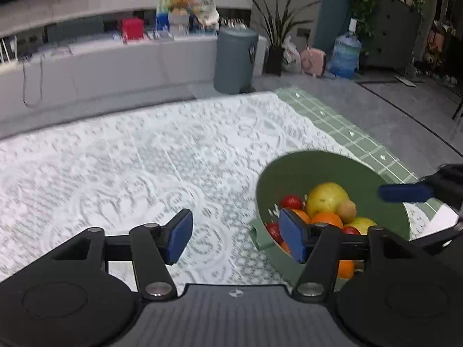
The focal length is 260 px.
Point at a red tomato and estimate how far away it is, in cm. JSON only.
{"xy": [290, 201], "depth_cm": 33.2}
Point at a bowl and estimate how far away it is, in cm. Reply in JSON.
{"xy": [295, 173], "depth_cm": 34.2}
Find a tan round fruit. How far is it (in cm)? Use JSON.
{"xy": [347, 211], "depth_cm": 27.9}
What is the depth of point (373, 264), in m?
0.066
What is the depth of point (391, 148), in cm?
135.7
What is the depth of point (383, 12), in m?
2.068
